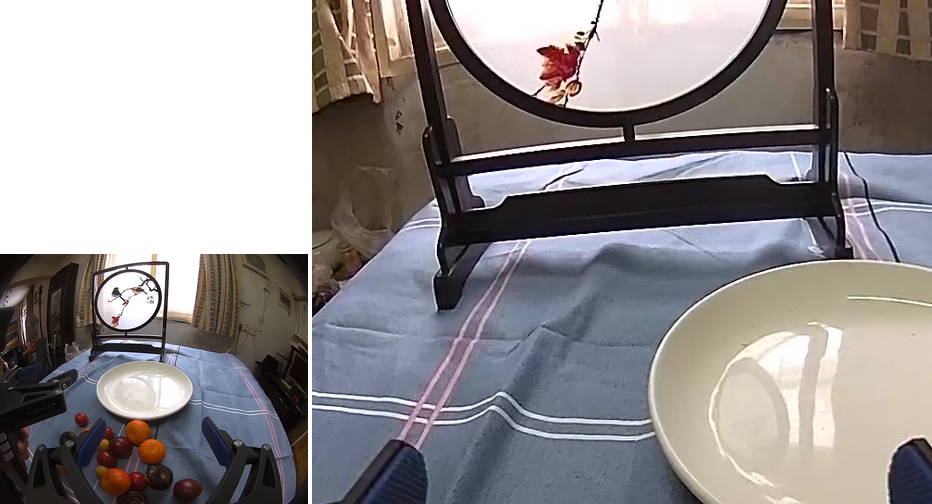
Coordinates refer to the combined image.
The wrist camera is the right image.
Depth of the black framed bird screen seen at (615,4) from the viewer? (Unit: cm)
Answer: ~43.2 cm.
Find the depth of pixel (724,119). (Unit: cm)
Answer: ~115.2 cm.
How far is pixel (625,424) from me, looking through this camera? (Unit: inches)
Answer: ~12.6 in.
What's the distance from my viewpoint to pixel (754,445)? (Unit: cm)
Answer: ~28.1 cm.
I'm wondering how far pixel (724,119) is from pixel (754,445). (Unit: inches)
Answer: ~37.9 in.
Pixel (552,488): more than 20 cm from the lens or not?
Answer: Yes.
